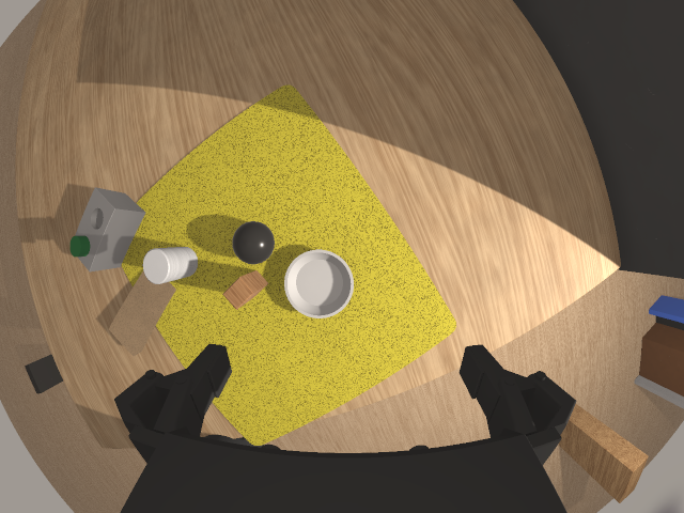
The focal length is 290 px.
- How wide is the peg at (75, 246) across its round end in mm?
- 24 millimetres
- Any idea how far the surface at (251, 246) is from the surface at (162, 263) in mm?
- 90 millimetres
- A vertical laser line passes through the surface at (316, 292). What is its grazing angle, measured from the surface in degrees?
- 90 deg
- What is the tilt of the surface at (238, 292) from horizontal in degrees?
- 0 deg
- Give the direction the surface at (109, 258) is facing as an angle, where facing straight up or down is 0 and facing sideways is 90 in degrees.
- 90 deg
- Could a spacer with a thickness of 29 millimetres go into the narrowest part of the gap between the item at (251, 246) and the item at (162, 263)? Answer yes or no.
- yes
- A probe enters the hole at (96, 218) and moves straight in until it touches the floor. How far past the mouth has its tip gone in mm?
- 10 millimetres
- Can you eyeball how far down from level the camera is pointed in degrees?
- 86 deg
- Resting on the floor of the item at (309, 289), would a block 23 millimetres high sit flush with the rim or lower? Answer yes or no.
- no
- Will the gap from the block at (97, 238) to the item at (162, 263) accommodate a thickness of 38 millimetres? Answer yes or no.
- yes
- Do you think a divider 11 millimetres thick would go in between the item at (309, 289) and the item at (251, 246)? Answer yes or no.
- yes
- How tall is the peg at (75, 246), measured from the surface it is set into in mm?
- 15 millimetres
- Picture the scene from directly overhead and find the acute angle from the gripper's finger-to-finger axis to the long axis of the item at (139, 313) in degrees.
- 51 deg
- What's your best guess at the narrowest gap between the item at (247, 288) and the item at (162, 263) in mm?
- 58 millimetres
